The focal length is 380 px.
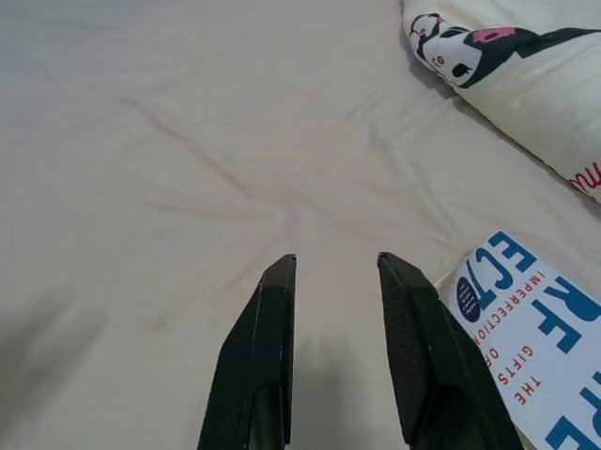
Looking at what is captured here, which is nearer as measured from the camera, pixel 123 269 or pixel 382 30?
pixel 123 269

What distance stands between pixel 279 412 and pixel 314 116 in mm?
449

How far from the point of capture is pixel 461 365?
0.069m

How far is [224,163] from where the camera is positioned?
1.484ft

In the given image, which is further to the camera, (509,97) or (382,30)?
(382,30)

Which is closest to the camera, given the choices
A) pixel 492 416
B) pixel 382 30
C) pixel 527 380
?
pixel 492 416

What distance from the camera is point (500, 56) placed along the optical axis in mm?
393

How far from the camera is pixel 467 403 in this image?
0.064 meters

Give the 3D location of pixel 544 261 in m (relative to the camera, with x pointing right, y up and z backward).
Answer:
(0.221, -0.035, -0.342)

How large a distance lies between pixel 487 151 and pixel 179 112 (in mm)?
389

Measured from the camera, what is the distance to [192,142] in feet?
1.565

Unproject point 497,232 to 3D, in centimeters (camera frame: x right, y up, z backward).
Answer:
(18.8, -0.9, -36.2)

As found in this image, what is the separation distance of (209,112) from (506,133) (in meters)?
0.364

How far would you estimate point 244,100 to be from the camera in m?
0.517

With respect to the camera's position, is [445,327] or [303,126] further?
[303,126]

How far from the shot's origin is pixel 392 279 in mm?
96

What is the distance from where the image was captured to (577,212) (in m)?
0.368

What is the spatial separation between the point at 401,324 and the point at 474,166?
1.230 feet

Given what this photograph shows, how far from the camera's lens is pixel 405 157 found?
430 mm

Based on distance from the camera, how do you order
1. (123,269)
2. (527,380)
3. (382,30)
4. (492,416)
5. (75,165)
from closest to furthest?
(492,416) < (527,380) < (123,269) < (75,165) < (382,30)

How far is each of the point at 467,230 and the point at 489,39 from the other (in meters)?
0.207

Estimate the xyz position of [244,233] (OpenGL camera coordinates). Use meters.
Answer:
(-0.056, -0.012, -0.393)
